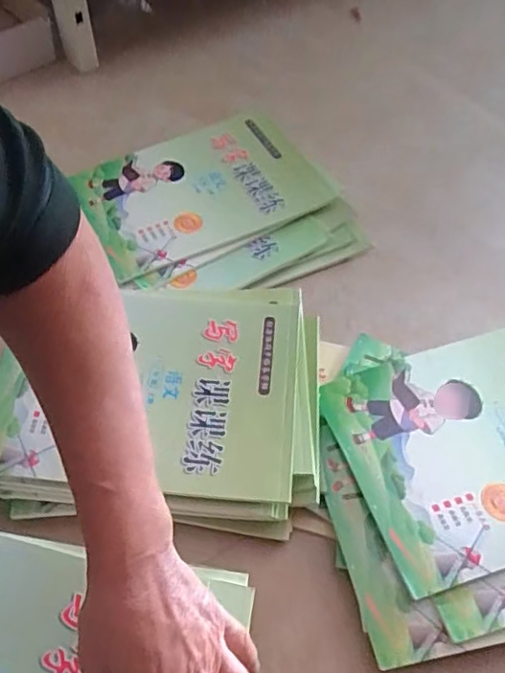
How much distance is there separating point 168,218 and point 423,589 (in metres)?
0.430

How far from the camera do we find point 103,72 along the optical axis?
85.5 cm

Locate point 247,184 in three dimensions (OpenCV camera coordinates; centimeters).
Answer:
(-0.7, -17.3, 67.2)

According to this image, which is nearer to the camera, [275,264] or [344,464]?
[344,464]

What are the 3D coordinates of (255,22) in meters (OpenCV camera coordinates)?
(0.002, -0.585, 1.113)

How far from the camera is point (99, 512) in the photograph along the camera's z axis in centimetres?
29.6

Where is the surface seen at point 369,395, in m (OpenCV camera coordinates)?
(0.099, 0.051, 0.512)

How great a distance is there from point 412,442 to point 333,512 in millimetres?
86

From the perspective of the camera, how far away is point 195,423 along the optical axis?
476 mm

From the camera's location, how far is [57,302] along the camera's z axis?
0.955 feet

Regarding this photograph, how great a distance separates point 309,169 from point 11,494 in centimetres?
47.9

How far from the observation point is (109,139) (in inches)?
34.92

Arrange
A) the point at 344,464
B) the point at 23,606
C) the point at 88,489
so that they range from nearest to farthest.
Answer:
the point at 88,489 → the point at 23,606 → the point at 344,464

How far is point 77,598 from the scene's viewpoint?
0.375m

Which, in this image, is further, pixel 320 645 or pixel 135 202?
pixel 135 202

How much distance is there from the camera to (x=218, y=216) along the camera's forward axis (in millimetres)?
649

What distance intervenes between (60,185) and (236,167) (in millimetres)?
411

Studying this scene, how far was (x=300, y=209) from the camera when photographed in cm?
65.1

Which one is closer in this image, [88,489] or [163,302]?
[88,489]

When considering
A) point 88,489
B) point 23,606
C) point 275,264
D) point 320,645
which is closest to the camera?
point 88,489

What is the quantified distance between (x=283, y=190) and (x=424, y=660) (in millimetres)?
474

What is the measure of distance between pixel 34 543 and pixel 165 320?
0.224 m

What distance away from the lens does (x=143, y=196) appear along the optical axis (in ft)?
2.158
